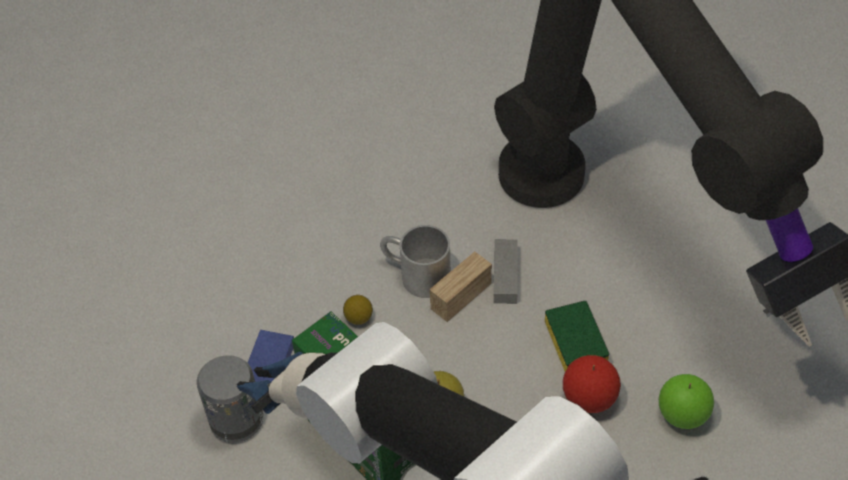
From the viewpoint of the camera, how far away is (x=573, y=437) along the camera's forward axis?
3.231 feet

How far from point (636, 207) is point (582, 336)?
27.2 cm

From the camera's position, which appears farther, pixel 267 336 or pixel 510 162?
pixel 510 162

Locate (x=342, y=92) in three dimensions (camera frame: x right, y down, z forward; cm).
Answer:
(-13.4, -24.3, 216.4)

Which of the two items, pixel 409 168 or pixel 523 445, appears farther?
pixel 409 168

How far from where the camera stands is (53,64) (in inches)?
87.67

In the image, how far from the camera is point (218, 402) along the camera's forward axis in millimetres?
1683

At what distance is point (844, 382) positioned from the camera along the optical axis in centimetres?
179.4

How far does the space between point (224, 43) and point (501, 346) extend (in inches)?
30.38

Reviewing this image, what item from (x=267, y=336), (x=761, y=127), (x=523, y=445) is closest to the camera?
(x=523, y=445)

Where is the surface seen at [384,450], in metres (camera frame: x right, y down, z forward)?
(-0.049, 0.259, 1.615)

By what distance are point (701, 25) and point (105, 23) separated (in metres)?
1.173

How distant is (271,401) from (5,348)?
0.651m

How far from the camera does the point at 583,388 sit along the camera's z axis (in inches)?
68.06

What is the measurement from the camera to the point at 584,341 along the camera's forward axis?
1.815m

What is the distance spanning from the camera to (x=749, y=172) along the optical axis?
1.453m

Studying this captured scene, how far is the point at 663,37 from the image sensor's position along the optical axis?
1515 mm
